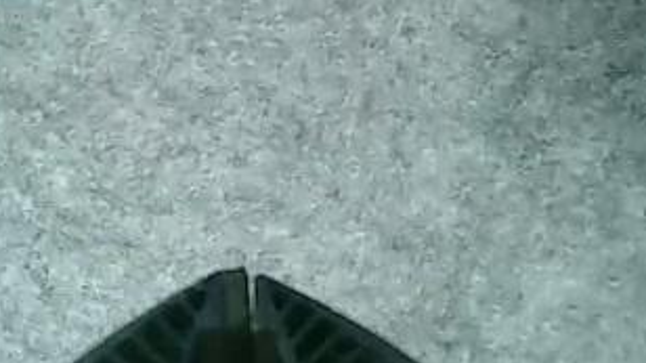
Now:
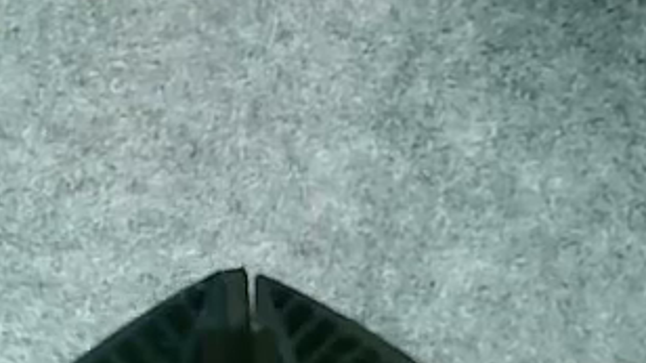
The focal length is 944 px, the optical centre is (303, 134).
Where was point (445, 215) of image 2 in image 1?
[543, 229]
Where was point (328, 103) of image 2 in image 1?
[442, 103]
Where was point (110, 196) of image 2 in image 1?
[210, 165]
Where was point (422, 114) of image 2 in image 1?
[535, 126]
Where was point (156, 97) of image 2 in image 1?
[271, 75]
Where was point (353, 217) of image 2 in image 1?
[450, 218]
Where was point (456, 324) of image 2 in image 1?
[538, 339]
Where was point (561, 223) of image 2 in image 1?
out of view
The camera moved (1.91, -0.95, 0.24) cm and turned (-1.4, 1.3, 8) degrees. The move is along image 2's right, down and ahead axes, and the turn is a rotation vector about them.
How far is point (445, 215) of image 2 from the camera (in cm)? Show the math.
Match in image 1: (543, 229)
Lens distortion: small
Without the rotation = (543, 229) rotated by (1.4, -1.3, -8) degrees = (529, 173)
Shift in x = 529 - 445 = 84 px
Pixels from centre = 529 - 303 = 226 px
Depth = (focal length · move right - pixels from centre · move ahead) / shift = (944 · 1.91 - 226 · 0.24) / 84 = (1803.04 - 54.24) / 84 = 1748.8 / 84 = 20.8 cm
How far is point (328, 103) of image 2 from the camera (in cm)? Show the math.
Match in image 1: (442, 103)
Lens distortion: small
Without the rotation = (442, 103) rotated by (1.4, -1.3, -8) degrees = (413, 63)
Shift in x = 413 - 328 = 85 px
Pixels from centre = 413 - 303 = 110 px
Depth = (focal length · move right - pixels from centre · move ahead) / shift = (944 · 1.91 - 110 · 0.24) / 85 = (1803.04 - 26.4) / 85 = 1776.64 / 85 = 20.9 cm
